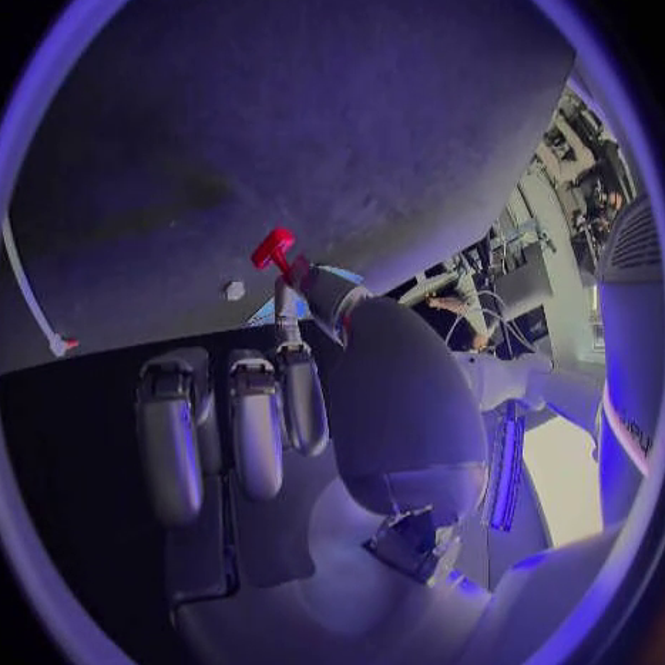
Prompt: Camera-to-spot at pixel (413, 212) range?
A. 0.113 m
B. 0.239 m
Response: B

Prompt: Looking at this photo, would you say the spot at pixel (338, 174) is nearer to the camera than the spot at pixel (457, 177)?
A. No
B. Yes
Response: B

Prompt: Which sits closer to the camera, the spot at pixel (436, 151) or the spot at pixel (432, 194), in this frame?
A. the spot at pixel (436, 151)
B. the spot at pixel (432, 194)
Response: A

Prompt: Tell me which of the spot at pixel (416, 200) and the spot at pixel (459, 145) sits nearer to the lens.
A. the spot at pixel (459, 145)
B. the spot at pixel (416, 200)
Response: A

